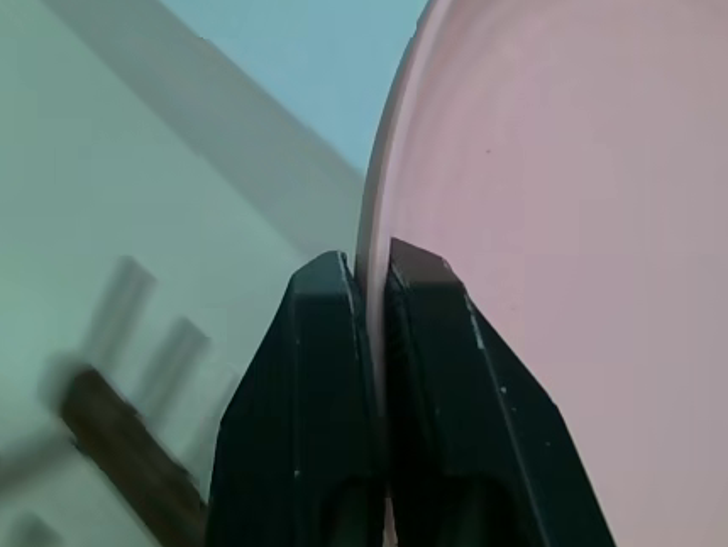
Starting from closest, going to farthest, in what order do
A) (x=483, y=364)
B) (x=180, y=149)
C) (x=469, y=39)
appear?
(x=483, y=364) < (x=469, y=39) < (x=180, y=149)

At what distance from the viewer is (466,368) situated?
0.233ft

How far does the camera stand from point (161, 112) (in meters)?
0.600

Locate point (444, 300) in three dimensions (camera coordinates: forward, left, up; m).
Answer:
(0.077, -0.009, -0.003)

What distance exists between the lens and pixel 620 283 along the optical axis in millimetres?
147

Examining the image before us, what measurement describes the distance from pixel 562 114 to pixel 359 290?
0.249 ft

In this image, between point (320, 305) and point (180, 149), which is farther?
point (180, 149)

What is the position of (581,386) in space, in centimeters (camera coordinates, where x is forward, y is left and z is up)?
(14.0, -4.3, -2.2)

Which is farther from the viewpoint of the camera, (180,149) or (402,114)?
(180,149)

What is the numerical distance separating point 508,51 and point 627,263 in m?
0.053

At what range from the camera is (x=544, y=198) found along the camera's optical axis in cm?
13.5

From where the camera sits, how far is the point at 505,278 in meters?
0.128

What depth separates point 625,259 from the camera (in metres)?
0.148

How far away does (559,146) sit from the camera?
0.137 meters

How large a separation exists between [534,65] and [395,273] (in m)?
0.071

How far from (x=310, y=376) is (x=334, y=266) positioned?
2.0cm

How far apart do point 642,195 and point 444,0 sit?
8.0 centimetres

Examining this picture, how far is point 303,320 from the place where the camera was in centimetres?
7.4

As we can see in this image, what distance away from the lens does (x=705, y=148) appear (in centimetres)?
16.2

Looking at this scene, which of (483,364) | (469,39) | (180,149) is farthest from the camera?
(180,149)

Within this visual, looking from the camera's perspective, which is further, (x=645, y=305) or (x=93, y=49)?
(x=93, y=49)

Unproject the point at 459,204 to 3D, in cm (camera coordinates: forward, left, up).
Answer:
(12.0, -1.7, 1.3)
